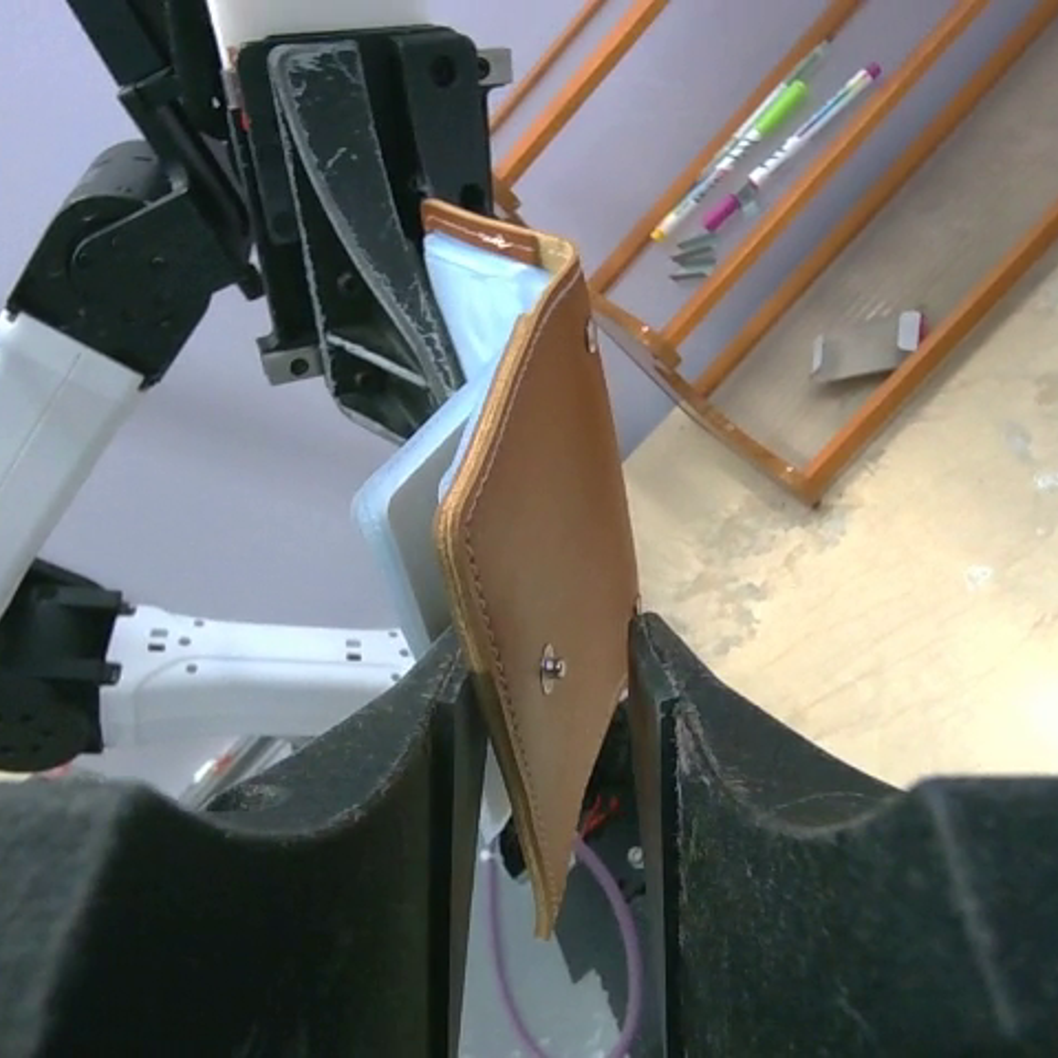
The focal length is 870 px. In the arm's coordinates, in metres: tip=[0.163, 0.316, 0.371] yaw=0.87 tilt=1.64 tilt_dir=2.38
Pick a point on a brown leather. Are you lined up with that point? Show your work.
Brown leather: pixel (532, 519)
Where the gripper would land if lowered vertically: (556, 632)
Error right in the image ≈ 0.011 m, ignoring height (the point only appears left of the landing spot because of the viewpoint)
Error up in the image ≈ 0.005 m
Image right, in the arm's axes = (cos(yaw), sin(yaw)) = (cos(0.87), sin(0.87)) = (0.645, 0.764)
Image up, in the arm's axes = (-sin(yaw), cos(yaw)) = (-0.764, 0.645)
Move = error right × image right + error up × image up = 0.011 × (0.645, 0.764) + 0.005 × (-0.764, 0.645) = (0.003, 0.012) m
New position = tip + move = (0.163, 0.316) + (0.003, 0.012) = (0.166, 0.328) m
Length of the move = √(0.003² + 0.012²) = 0.012 m
Lined up (within 0.02 m)? 0.012 < 0.02, so yes
